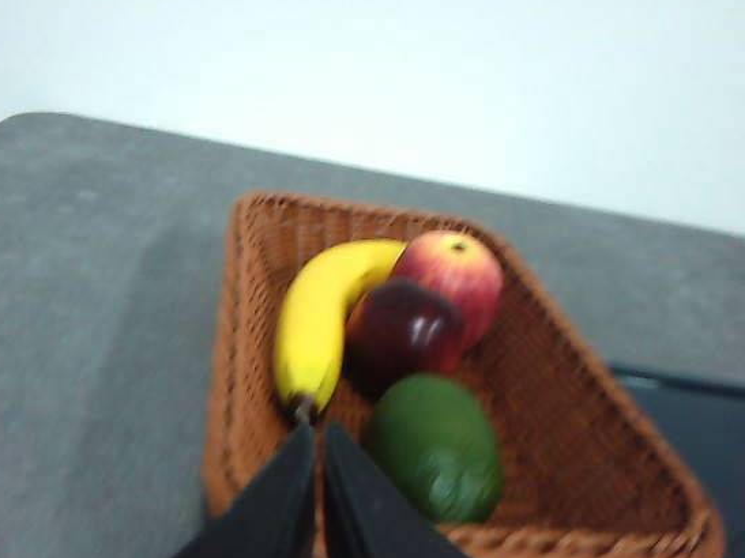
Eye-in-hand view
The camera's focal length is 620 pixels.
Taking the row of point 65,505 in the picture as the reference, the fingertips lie above it.
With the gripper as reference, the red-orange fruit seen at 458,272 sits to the right.
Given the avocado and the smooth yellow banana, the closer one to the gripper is the avocado.
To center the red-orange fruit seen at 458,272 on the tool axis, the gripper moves 78 mm right and 43 mm down.
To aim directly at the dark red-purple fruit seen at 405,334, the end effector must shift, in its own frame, down.
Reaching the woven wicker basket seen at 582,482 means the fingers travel 118 mm right, 109 mm down and 129 mm forward.
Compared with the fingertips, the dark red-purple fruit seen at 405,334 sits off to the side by 42 mm right.
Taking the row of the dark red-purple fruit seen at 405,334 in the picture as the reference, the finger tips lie below it.
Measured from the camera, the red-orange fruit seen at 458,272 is 353 mm away.
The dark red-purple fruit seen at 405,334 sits 310 mm from the camera.
